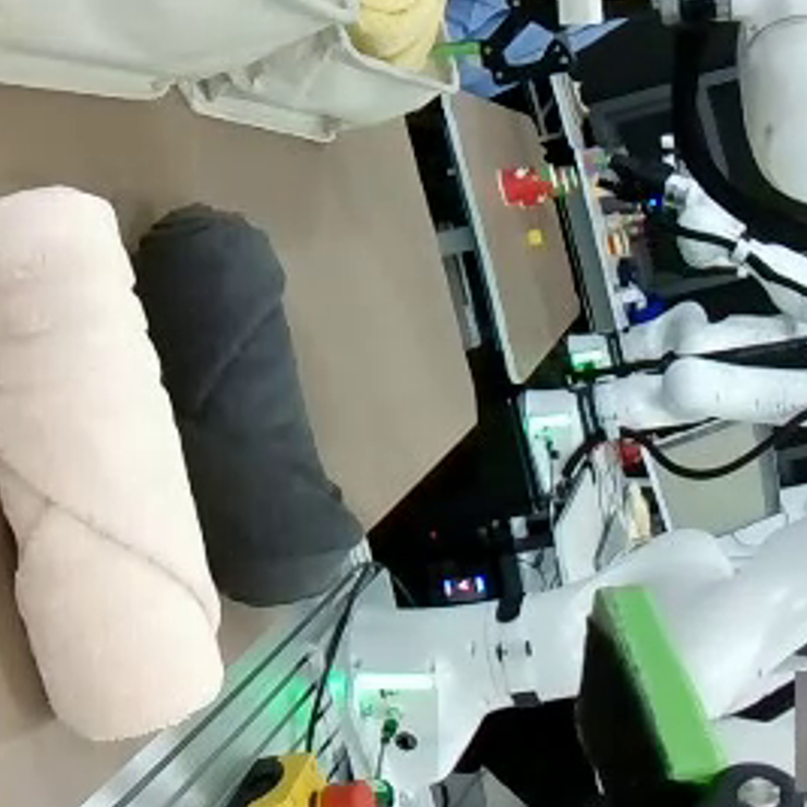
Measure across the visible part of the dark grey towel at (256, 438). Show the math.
Actual span ≈ 20.5 cm
Endpoints: (195, 208), (299, 596)
Apparent span = √((299 - 195)² + (596 - 208)²) = 402 px
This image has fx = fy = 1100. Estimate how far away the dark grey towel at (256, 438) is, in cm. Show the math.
Depth = focal length · actual span / apparent span = 1100 · 20.5 / 402 = 56.1 cm
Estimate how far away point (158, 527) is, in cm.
41.1
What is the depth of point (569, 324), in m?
2.712
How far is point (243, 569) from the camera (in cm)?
54.7
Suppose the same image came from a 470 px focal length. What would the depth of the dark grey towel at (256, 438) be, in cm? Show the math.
Depth = focal length · actual span / apparent span = 470 · 20.5 / 402 = 24.0 cm
